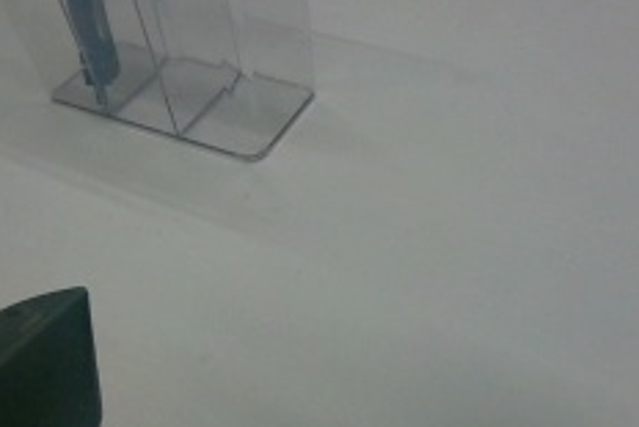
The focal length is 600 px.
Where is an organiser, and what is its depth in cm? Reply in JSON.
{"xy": [161, 23], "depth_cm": 22.4}
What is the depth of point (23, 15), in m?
0.261
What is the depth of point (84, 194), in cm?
25.7
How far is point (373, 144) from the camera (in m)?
0.267
